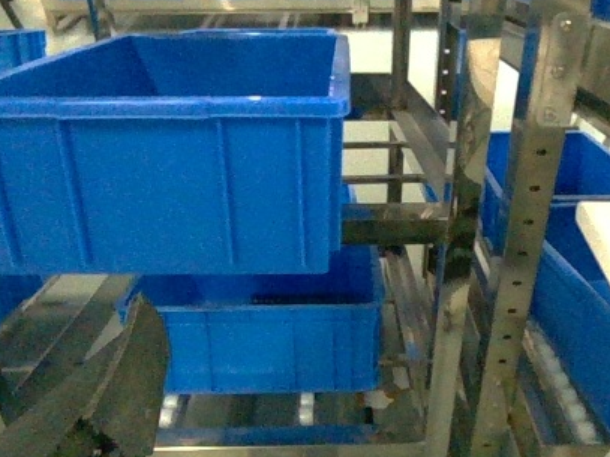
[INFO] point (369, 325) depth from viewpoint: 38 inches
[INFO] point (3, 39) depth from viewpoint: 47 inches
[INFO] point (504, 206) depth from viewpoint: 30 inches
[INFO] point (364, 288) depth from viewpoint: 47 inches
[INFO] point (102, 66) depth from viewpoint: 34 inches
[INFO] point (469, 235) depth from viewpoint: 29 inches
